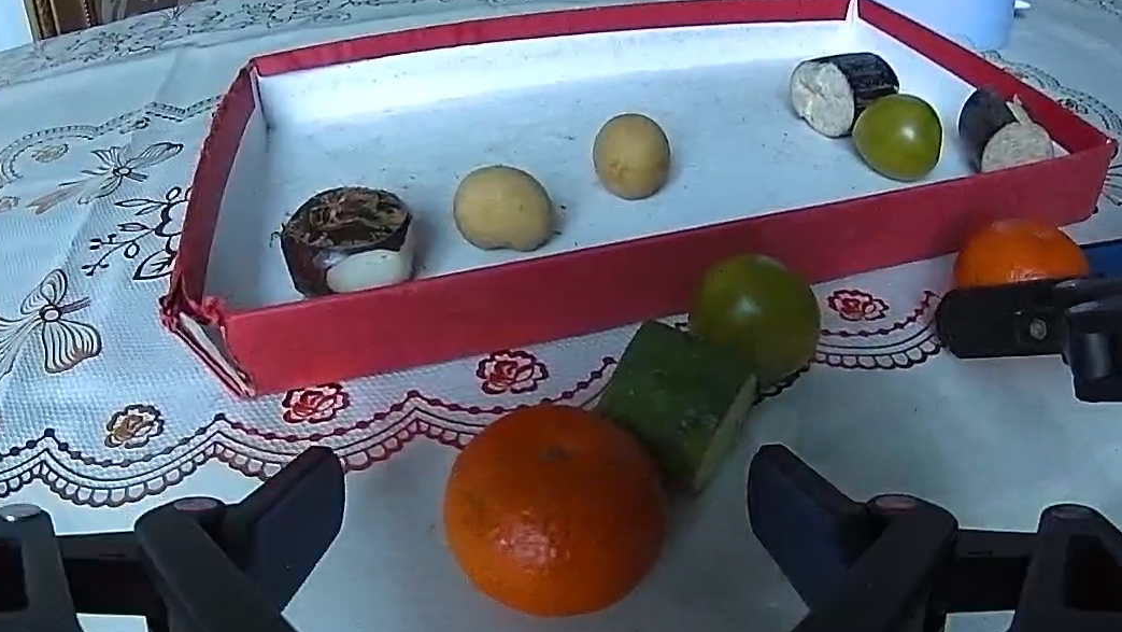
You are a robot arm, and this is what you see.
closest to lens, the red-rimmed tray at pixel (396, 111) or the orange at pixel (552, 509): The orange.
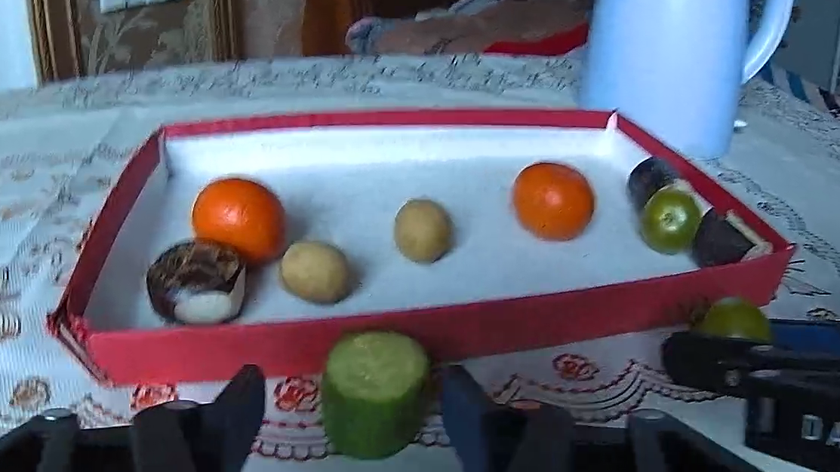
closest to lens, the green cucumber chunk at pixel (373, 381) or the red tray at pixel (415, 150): The green cucumber chunk.
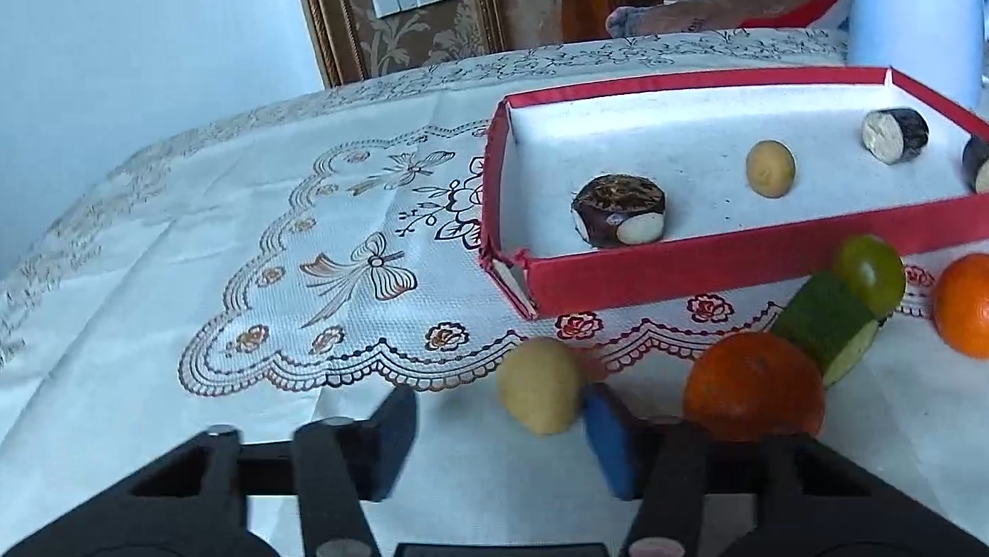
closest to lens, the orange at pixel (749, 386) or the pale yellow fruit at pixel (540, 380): The orange.
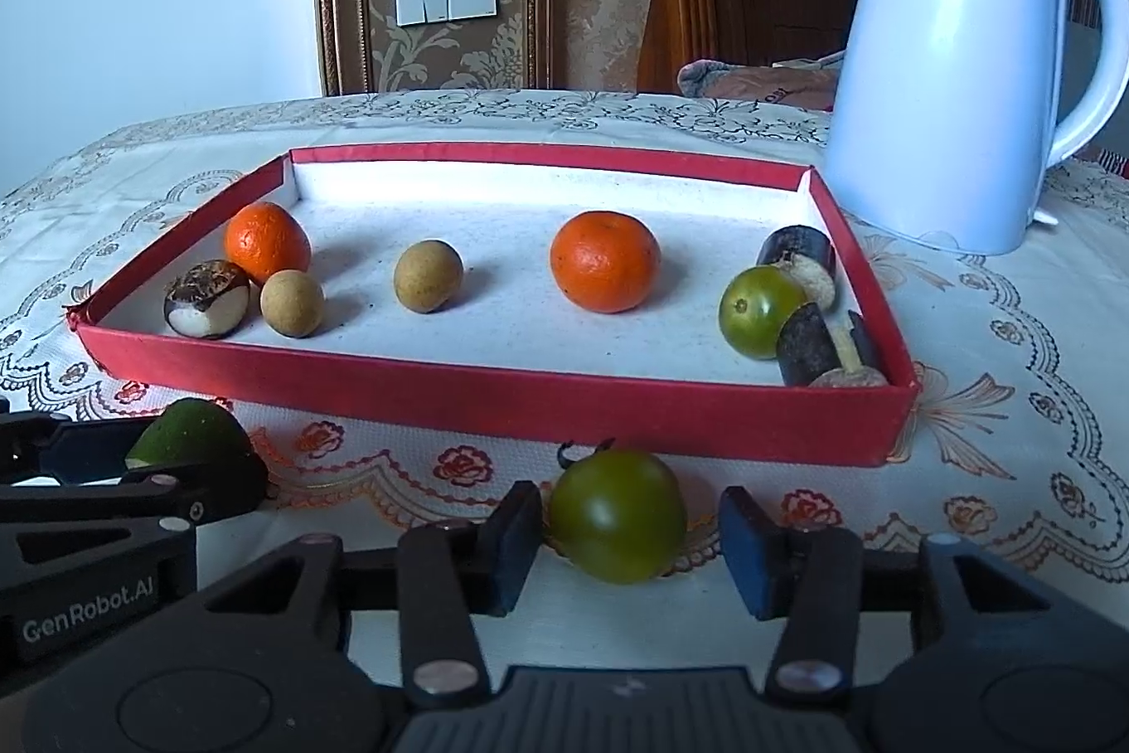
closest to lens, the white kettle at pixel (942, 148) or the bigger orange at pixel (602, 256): The bigger orange.
